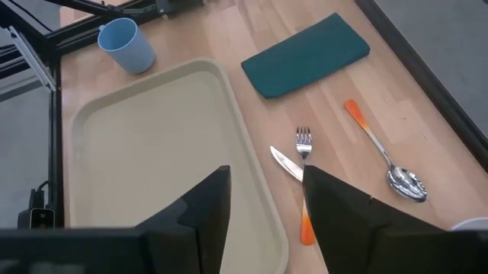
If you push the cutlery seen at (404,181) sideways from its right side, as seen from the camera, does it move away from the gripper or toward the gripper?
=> toward the gripper
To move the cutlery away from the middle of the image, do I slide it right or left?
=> right
